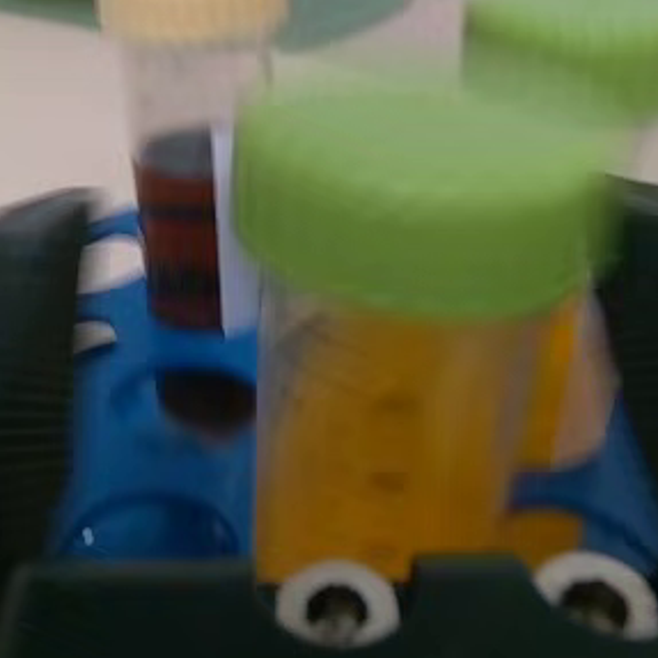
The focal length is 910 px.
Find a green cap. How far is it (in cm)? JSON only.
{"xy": [411, 202], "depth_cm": 7.8}
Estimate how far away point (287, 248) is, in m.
0.09
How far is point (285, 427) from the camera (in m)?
0.10
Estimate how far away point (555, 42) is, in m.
0.12
